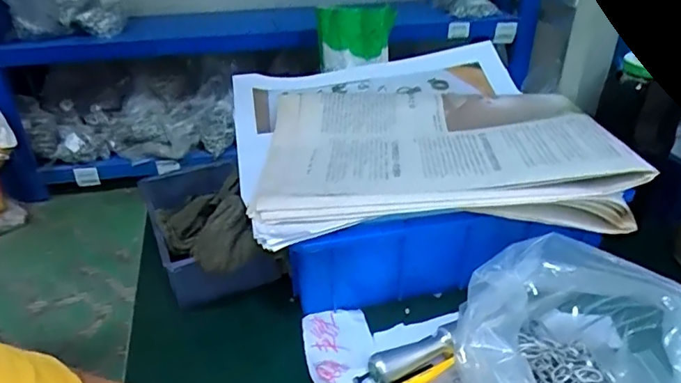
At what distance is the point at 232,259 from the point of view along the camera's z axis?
1.198 ft

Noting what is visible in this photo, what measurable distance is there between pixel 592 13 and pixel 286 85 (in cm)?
31.4

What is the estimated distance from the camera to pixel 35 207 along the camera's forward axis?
2.136 m

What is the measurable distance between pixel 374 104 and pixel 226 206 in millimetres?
181

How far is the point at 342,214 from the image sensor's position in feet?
1.175

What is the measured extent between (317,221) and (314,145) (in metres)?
0.101

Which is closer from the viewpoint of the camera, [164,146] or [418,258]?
[418,258]

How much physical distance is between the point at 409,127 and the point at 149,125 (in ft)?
6.118

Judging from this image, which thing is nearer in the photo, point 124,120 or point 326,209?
point 326,209

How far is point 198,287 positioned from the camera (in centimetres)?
39.8

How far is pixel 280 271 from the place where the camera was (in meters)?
0.411

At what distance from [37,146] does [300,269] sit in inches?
93.12

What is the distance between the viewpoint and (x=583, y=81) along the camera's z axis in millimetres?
476

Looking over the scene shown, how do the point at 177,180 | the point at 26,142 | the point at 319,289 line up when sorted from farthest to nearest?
the point at 26,142, the point at 177,180, the point at 319,289

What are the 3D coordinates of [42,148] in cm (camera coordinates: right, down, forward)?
(-136.3, -19.6, 231.5)

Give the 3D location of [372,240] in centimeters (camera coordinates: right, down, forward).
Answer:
(2.3, 3.6, 36.8)

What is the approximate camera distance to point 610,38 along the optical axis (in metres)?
0.452

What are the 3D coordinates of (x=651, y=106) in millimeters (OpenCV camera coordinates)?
(249, -68, 405)

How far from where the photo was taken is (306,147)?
1.421 feet

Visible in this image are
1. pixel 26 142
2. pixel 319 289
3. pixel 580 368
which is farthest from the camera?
pixel 26 142

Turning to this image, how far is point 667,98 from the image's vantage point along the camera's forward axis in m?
0.400

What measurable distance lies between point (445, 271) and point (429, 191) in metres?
0.085

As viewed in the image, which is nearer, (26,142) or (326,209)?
(326,209)
